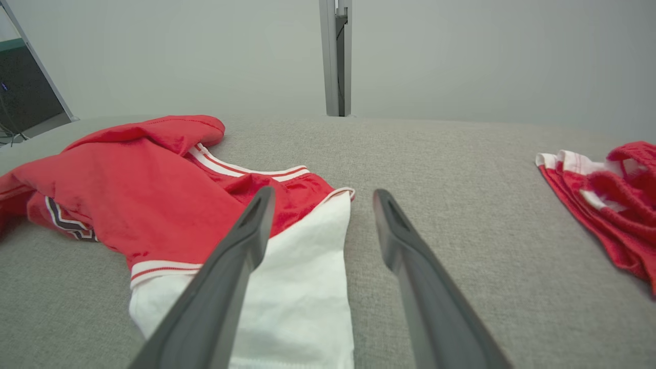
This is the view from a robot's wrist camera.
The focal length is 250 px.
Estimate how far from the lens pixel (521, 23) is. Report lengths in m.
0.51m.
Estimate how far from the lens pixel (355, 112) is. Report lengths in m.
0.71m.
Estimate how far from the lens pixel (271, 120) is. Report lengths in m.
0.40m.
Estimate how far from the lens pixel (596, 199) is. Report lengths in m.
0.19m.
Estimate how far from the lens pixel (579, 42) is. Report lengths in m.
0.50m.
